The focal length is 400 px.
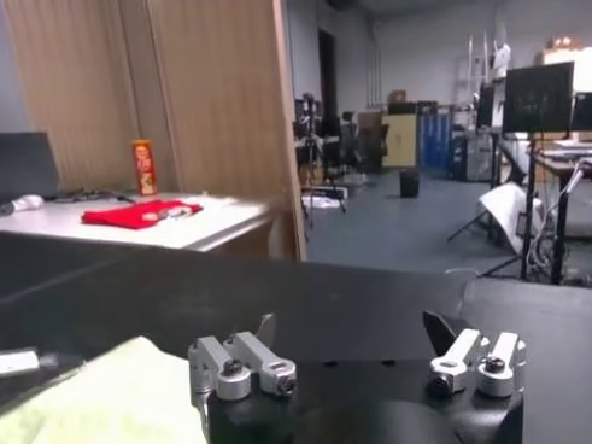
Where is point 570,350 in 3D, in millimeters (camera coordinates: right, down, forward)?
(280, 131, 376)

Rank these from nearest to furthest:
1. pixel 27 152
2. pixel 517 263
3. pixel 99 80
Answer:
pixel 27 152 → pixel 99 80 → pixel 517 263

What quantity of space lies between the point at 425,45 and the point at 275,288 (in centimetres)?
768.9

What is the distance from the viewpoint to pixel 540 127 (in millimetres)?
1845

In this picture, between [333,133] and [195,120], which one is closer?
[195,120]

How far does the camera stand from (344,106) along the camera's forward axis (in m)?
7.578

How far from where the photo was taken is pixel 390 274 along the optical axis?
607mm

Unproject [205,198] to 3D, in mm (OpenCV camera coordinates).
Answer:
(-297, -78, 1356)

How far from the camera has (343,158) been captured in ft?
21.797

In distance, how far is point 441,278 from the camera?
1.876ft

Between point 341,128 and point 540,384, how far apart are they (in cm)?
672.2

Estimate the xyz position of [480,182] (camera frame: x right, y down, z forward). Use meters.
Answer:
(2.841, -0.604, 5.887)

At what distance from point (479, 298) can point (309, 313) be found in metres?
0.225

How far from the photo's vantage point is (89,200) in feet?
5.007

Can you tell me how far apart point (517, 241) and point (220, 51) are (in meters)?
2.473

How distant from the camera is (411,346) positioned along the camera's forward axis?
415mm

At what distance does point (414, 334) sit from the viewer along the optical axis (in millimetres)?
438

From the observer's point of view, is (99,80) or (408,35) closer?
(99,80)

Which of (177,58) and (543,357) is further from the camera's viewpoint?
(177,58)

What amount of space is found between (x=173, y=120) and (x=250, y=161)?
354mm

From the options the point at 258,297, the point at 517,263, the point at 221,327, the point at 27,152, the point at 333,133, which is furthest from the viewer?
the point at 333,133

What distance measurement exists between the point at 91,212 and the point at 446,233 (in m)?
3.045

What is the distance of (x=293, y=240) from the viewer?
126.3cm
